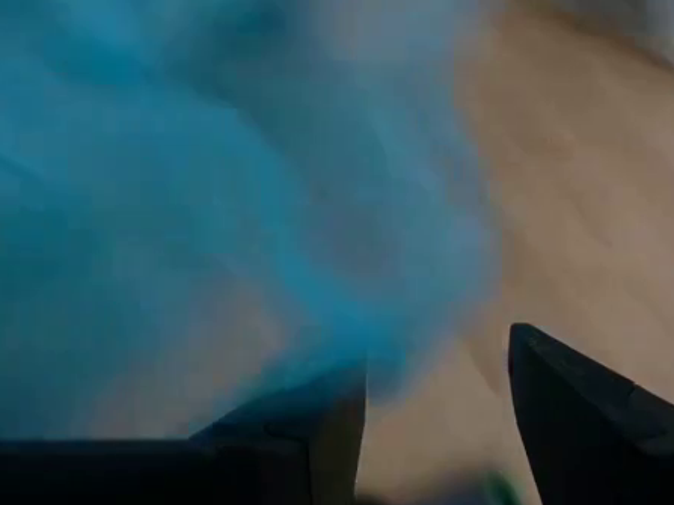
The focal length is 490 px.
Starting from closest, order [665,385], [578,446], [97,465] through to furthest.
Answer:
1. [97,465]
2. [578,446]
3. [665,385]

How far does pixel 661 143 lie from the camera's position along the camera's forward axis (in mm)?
398

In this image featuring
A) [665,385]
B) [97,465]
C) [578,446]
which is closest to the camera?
[97,465]

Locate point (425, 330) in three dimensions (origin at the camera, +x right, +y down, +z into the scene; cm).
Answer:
(7.6, 6.6, 40.1)

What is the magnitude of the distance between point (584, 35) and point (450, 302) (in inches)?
12.00

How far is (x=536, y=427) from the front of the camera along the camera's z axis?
8.2 centimetres

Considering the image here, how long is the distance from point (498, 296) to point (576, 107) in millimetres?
203

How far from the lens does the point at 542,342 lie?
3.43 inches

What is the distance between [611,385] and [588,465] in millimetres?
13

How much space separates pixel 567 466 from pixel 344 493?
0.120 ft

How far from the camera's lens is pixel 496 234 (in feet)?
1.374

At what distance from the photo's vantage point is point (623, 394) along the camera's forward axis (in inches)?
2.53

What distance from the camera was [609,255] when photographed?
37.9 centimetres

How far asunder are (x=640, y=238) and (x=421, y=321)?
196mm

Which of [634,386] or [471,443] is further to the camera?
[471,443]

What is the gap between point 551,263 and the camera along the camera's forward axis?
15.47 inches

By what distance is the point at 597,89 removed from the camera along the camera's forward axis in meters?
0.437

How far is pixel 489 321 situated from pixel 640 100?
10.02 inches

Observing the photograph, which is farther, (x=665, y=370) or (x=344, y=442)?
(x=665, y=370)

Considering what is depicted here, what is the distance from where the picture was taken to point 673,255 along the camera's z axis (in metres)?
0.362

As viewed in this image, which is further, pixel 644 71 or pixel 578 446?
pixel 644 71

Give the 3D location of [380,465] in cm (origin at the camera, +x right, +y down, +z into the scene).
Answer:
(3.5, 16.7, 37.3)

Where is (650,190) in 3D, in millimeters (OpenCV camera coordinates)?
(270, -54, 387)
